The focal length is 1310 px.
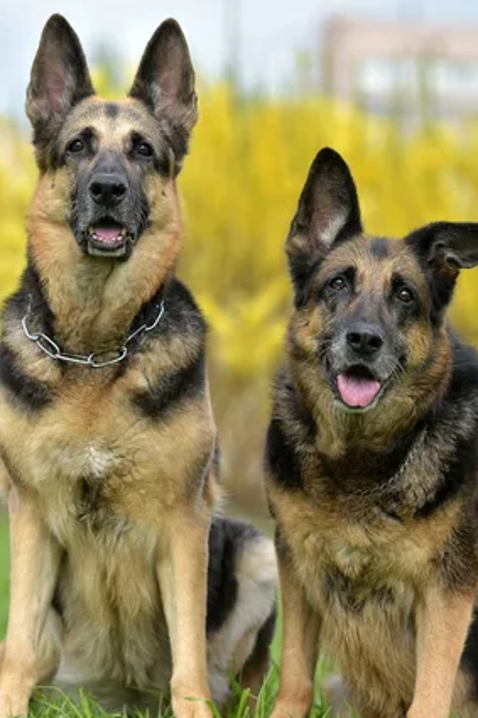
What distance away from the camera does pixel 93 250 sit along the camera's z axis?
4.48m

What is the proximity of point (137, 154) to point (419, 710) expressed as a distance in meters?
2.14

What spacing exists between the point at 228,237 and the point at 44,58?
974 centimetres

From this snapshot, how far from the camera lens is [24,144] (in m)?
15.6

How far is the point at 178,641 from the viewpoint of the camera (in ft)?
14.8

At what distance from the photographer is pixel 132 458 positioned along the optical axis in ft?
14.2

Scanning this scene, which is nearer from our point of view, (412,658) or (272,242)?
(412,658)

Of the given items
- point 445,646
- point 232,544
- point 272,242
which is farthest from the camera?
point 272,242

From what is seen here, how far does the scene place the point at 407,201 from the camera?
564 inches

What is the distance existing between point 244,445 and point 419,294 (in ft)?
32.9

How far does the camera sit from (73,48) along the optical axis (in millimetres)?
4735

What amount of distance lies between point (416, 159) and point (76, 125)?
1004cm

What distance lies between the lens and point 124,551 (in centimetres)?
448

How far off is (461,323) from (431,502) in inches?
401

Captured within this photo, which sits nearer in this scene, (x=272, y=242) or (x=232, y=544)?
(x=232, y=544)

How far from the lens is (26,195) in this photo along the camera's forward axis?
14.3m

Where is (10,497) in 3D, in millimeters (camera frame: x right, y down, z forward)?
(-806, 490, 4617)

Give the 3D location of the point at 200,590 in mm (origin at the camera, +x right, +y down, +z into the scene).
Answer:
(-135, 801, 4501)

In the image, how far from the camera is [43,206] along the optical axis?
4.63 metres

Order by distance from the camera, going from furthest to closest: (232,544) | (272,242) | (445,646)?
(272,242), (232,544), (445,646)

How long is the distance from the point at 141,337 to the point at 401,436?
0.97m

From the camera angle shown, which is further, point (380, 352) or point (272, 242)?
point (272, 242)

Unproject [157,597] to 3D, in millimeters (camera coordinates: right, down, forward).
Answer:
(-288, 846, 4623)
